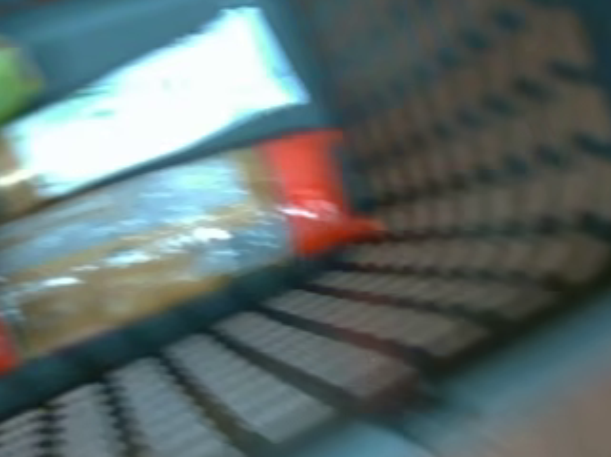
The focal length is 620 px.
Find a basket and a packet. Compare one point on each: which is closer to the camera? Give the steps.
Basket: pixel (457, 29), depth ~ 31.5 cm
Packet: pixel (21, 286), depth ~ 35.9 cm
Depths: 31.5 < 35.9
Closer to the camera: basket
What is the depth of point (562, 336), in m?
0.211
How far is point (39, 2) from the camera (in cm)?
37.4
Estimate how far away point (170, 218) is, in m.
0.386
